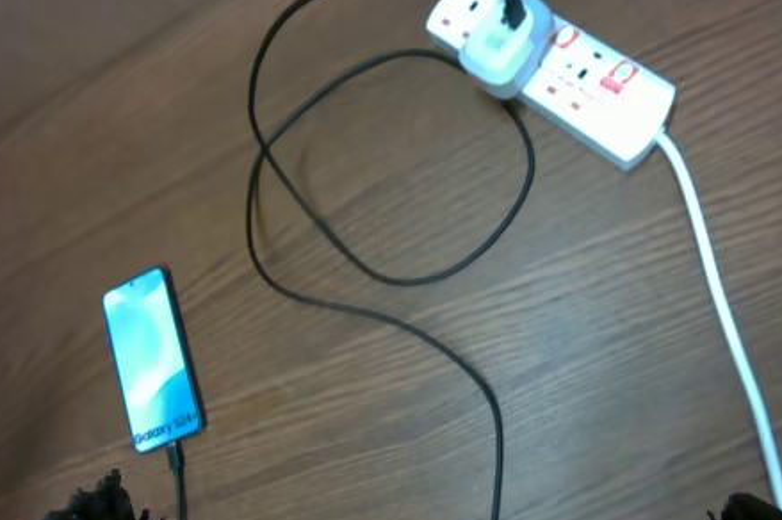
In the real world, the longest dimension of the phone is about 6 inches.
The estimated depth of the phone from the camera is 21 inches.
